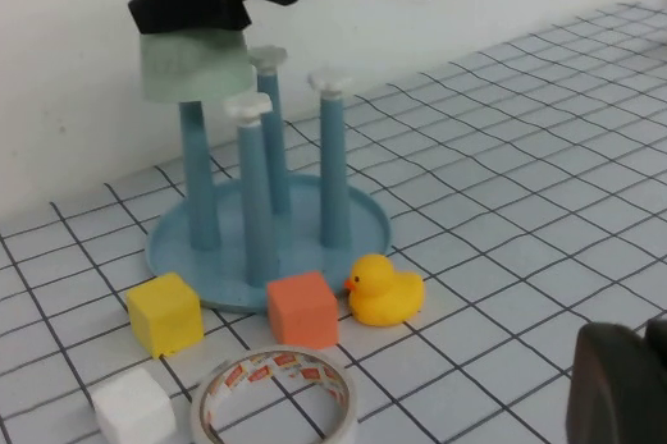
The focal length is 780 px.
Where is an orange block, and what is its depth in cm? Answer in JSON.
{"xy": [301, 300], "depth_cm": 44.2}
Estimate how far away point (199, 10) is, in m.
0.427
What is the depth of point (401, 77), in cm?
82.7
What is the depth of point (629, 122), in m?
0.733
